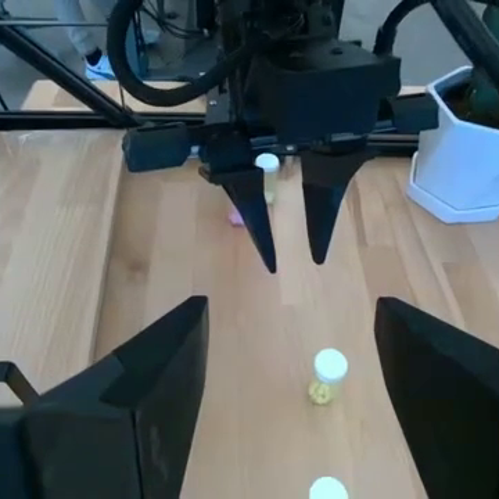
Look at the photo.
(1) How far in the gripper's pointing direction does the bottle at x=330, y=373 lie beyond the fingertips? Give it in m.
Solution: 0.202
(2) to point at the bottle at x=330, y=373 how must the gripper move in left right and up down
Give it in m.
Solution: right 0.052, down 0.165
